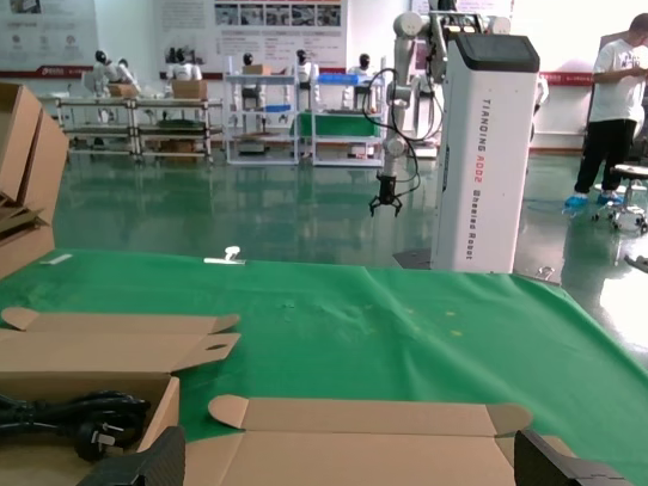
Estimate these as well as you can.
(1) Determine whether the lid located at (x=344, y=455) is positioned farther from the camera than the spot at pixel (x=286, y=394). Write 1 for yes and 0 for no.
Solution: 0
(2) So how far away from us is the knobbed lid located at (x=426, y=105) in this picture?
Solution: No knobbed lid in this image.
